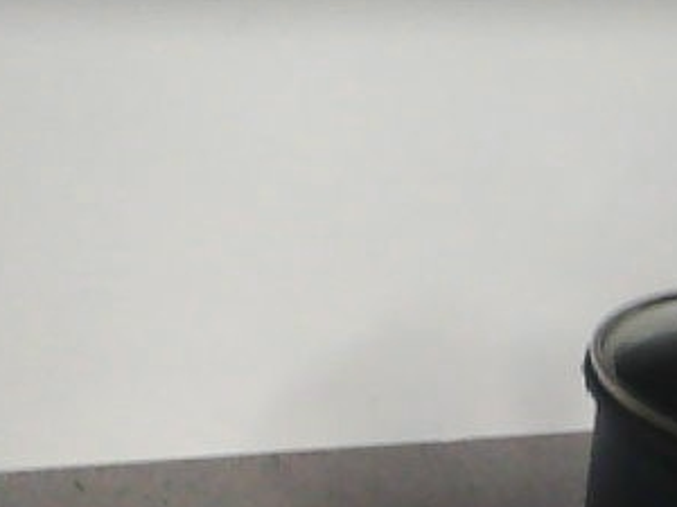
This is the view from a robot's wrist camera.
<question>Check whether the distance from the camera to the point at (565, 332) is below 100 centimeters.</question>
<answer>Yes.</answer>
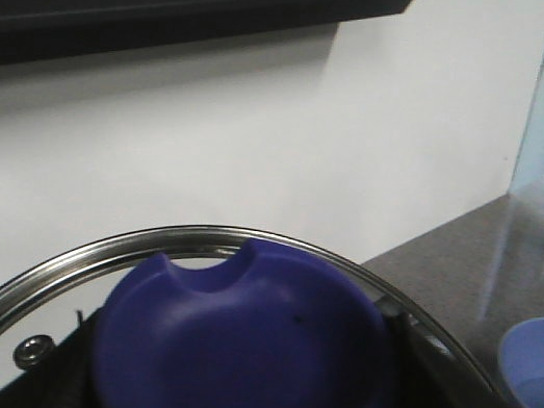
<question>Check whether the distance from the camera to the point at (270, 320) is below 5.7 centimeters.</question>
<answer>No.</answer>
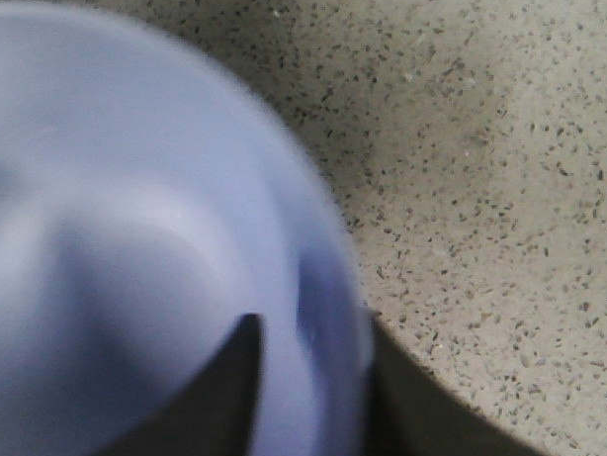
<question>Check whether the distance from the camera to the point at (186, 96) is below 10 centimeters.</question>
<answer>No.</answer>
